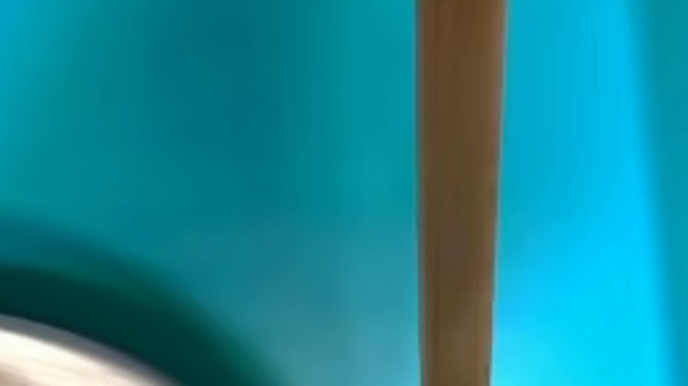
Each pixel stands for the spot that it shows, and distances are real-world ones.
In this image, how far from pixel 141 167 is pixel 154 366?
0.166 ft

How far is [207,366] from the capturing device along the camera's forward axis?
21.7 cm

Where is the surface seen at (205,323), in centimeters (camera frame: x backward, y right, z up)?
(-21.3, -3.3, -3.2)

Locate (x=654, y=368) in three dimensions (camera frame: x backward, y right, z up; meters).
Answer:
(-0.221, 0.083, -0.047)

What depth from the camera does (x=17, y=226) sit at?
0.204 metres

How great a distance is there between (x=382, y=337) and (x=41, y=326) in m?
0.080

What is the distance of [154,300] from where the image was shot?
21.1cm

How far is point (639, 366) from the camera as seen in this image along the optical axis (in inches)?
8.70

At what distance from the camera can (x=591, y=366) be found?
22.1 centimetres

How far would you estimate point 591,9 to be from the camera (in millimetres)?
189

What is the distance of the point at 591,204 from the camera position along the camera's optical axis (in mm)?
205

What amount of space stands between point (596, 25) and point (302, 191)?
0.254 feet

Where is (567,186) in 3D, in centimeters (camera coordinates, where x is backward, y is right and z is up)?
(-20.3, 5.4, 0.2)

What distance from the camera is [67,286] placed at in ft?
0.687

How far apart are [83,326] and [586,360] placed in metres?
0.125

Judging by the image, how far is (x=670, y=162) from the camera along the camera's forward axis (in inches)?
7.82

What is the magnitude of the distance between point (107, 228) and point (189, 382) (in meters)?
0.044

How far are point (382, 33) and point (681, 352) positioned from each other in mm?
115
